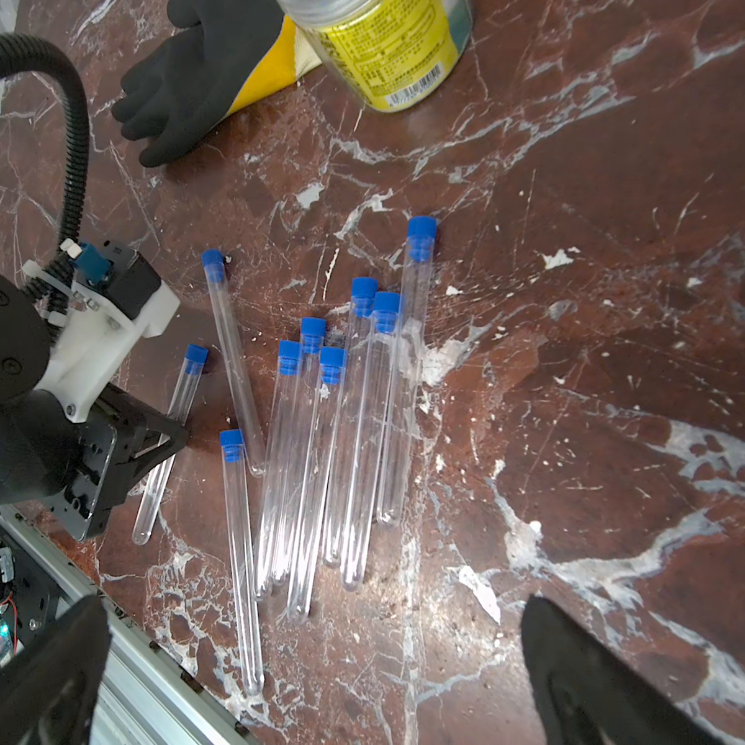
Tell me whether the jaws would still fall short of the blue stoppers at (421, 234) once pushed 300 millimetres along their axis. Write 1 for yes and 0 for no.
0
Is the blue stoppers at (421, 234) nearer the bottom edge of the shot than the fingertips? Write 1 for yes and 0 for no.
0
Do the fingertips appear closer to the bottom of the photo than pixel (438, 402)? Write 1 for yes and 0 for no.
1
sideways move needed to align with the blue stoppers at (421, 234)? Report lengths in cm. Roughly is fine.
right 6 centimetres
